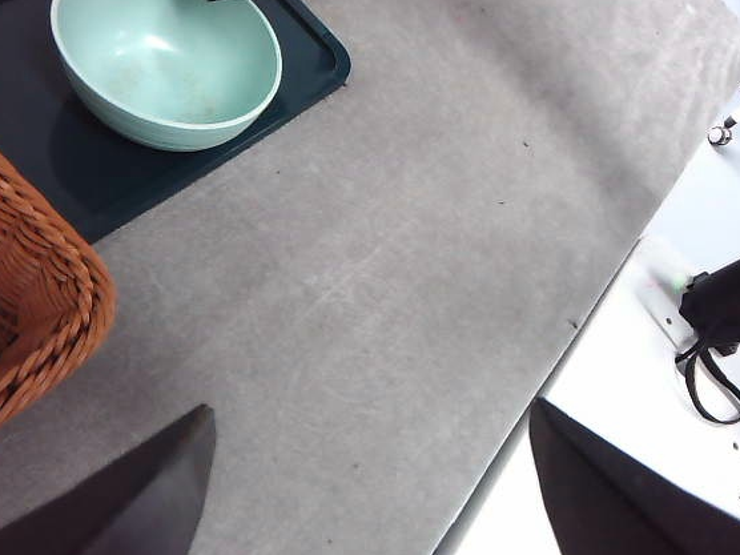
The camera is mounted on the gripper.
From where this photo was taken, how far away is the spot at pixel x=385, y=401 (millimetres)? 361 mm.
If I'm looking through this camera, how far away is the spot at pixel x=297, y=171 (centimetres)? 40.3 cm.
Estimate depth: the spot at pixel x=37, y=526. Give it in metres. 0.080 m.
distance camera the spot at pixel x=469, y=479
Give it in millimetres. 364 mm.
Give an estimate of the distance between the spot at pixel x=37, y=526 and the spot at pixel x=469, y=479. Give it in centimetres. 31.5 cm.
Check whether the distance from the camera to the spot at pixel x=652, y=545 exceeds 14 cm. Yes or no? No.
